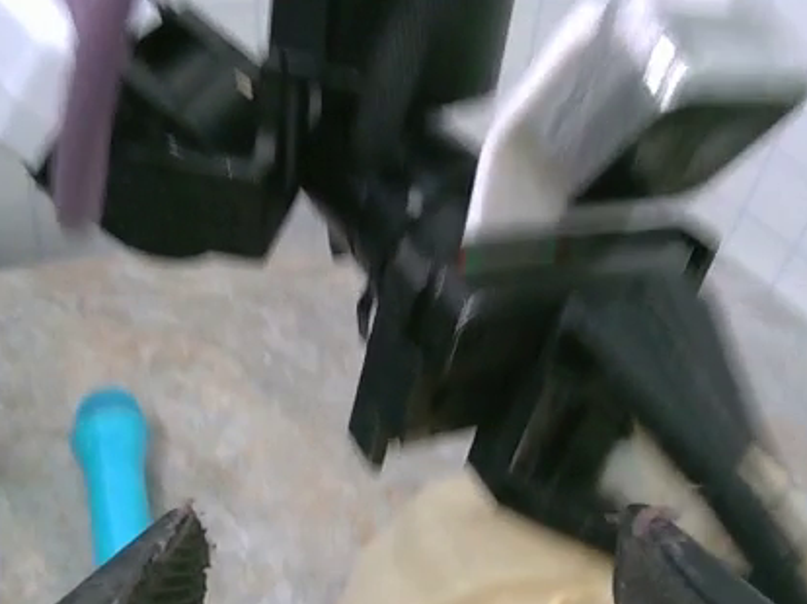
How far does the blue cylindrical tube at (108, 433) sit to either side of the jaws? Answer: 0.185 m to the left
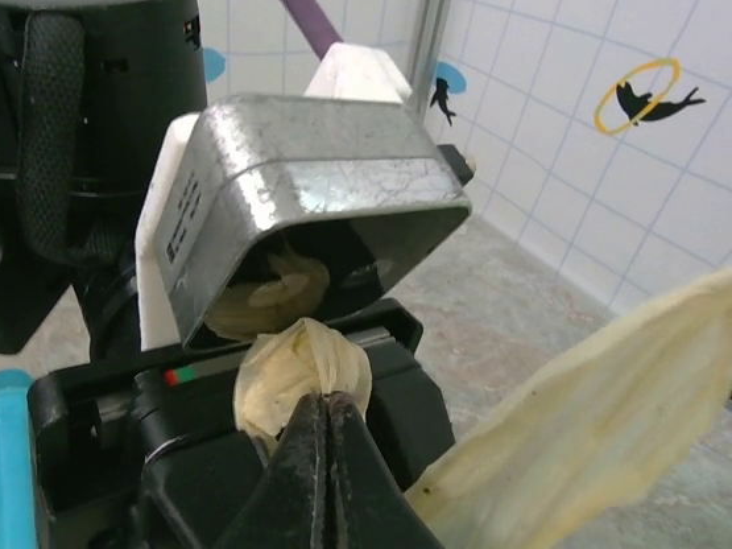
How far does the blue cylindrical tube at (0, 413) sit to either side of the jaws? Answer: 0.248 m to the left
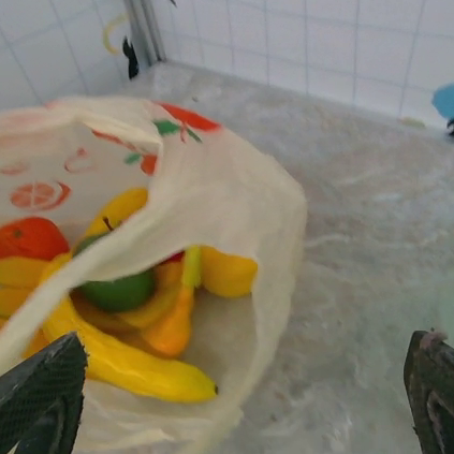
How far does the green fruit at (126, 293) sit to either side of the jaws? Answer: 0.093 m to the left
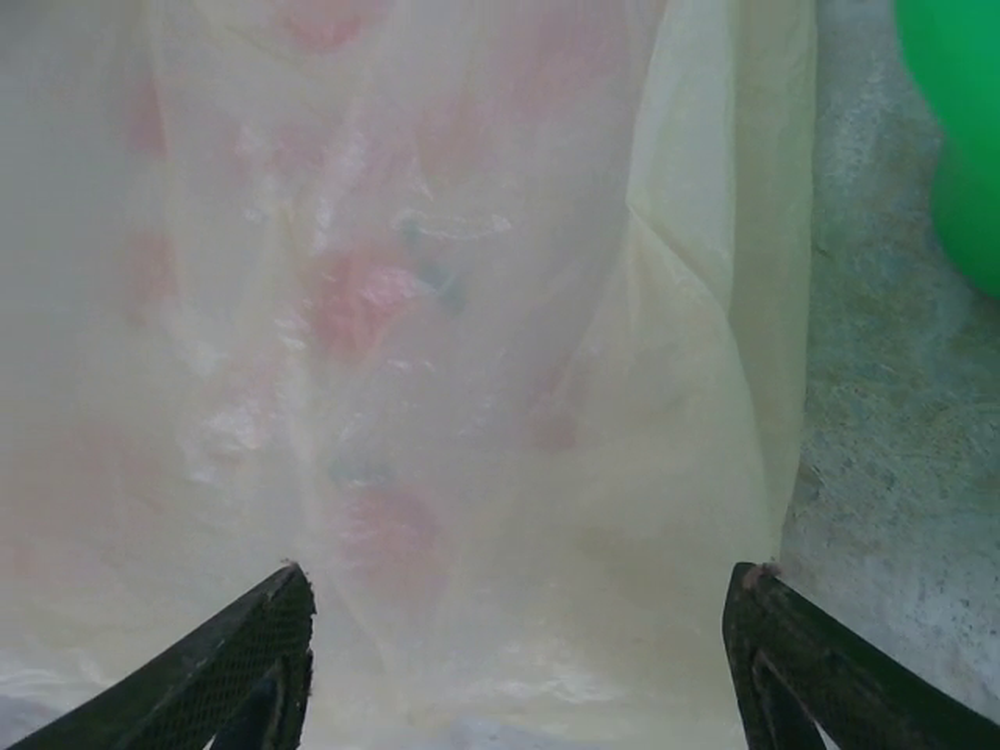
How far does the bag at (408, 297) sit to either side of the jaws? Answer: 0.038 m to the left
